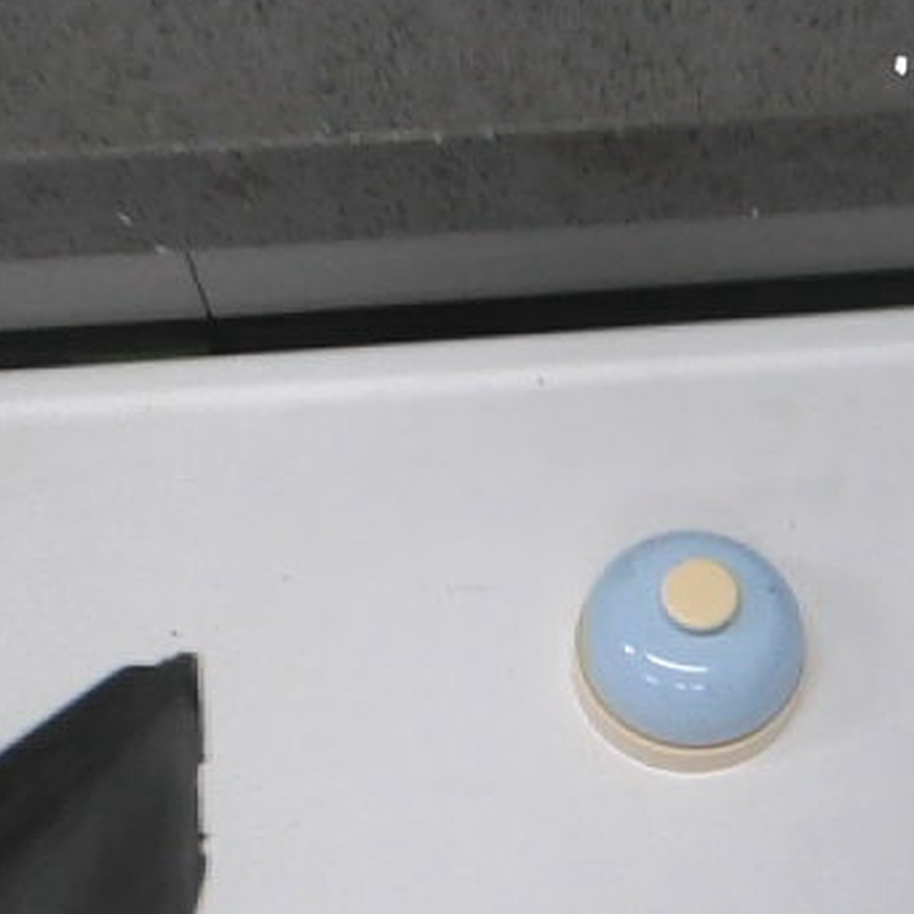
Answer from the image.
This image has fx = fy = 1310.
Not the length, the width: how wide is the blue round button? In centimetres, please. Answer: 5.9
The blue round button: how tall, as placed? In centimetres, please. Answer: 3.9
